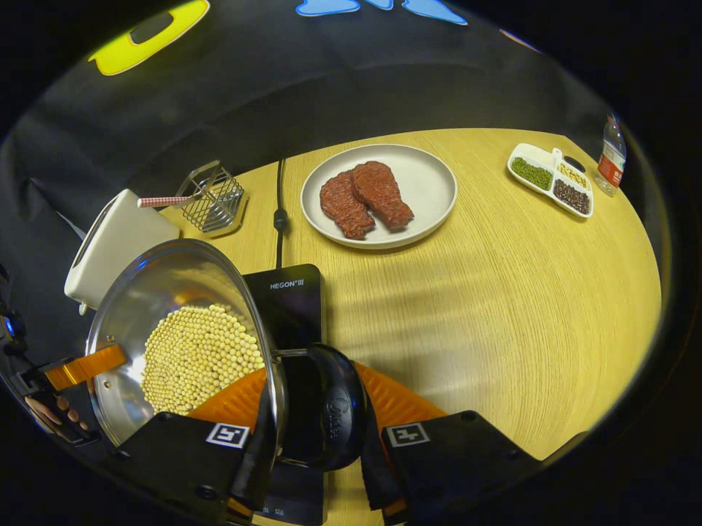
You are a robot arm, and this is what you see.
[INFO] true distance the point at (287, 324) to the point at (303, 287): 3.9 cm.
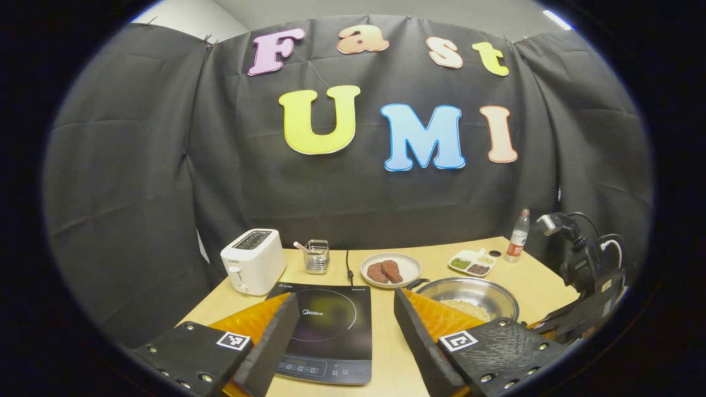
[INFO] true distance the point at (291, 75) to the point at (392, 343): 116.2 cm.
